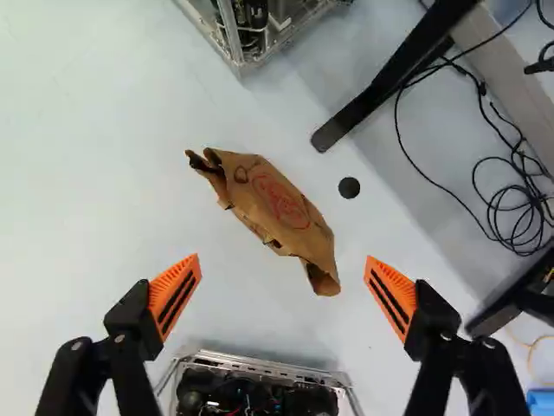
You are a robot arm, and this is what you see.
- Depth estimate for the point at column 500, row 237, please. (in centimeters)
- about 73 centimeters
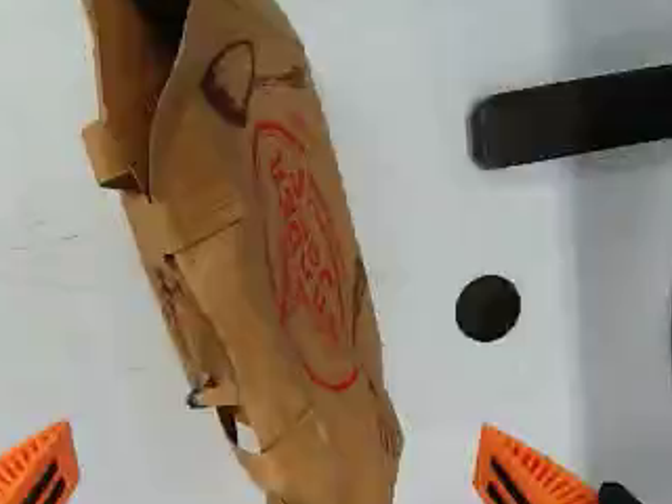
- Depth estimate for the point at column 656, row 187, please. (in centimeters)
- about 59 centimeters
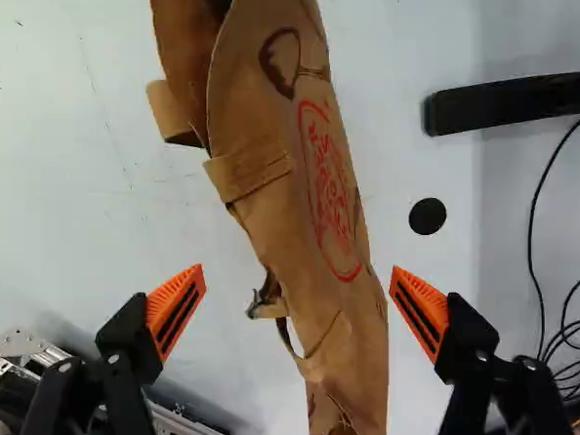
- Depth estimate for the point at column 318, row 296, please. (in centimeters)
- about 13 centimeters
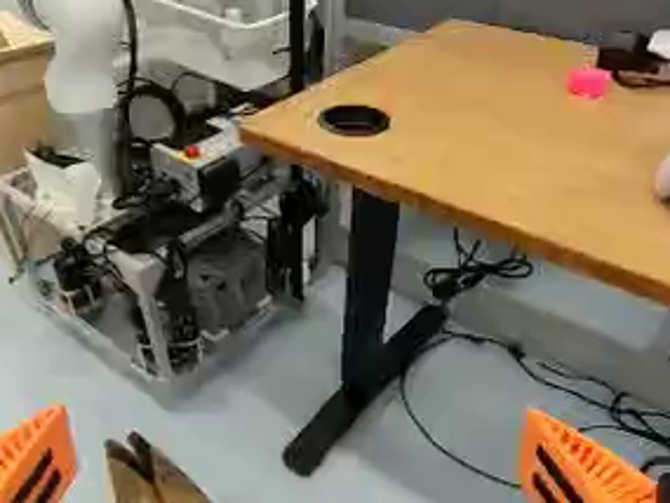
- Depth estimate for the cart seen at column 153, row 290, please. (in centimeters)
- about 97 centimeters
